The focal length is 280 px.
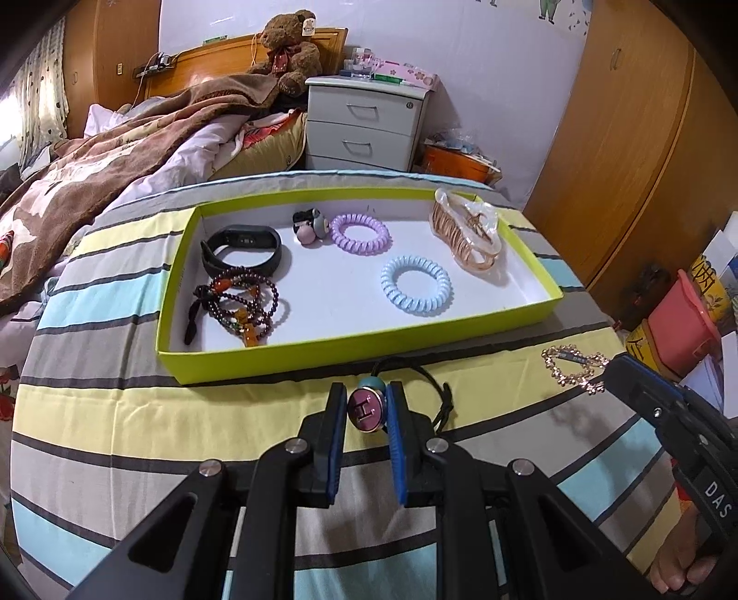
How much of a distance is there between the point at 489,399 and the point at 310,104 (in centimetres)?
102.6

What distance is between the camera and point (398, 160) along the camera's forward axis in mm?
876

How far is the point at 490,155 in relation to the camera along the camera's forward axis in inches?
44.40

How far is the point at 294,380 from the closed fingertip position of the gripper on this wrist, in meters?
0.046

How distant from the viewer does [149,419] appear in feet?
0.398

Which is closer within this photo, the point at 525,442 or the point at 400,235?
the point at 525,442

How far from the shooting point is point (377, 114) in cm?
76.0

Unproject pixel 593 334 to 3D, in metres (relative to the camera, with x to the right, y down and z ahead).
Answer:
(0.225, 0.016, 0.212)

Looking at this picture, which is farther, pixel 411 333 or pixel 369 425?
pixel 411 333

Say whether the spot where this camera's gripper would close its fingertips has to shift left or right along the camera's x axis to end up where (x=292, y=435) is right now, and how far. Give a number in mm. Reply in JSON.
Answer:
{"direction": "left", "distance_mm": 38}

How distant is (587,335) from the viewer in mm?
209

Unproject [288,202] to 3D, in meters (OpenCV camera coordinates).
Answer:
(-0.066, -0.100, 0.227)

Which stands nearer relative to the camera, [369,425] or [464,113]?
[369,425]

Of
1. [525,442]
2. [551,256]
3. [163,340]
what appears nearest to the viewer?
[163,340]

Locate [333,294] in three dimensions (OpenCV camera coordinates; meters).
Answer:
(-0.022, -0.016, 0.195)

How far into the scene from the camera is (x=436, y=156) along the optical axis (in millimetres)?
1016

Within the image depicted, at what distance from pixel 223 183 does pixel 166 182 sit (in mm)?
278

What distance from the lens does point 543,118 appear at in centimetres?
88.2

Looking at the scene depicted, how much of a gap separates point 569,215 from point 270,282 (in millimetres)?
1034

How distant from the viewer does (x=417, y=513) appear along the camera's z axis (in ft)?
0.383

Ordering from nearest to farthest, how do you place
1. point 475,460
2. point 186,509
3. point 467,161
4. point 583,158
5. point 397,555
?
point 186,509
point 475,460
point 397,555
point 583,158
point 467,161

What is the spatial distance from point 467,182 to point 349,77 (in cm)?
84.2

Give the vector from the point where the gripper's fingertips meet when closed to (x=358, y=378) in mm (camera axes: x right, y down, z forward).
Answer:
(-4, 0, 30)

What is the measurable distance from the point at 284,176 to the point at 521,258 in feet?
0.910

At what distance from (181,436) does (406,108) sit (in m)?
0.976

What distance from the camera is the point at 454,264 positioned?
0.236 m

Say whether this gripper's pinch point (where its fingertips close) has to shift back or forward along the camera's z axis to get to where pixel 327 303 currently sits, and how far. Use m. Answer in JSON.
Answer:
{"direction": "forward", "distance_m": 0.059}
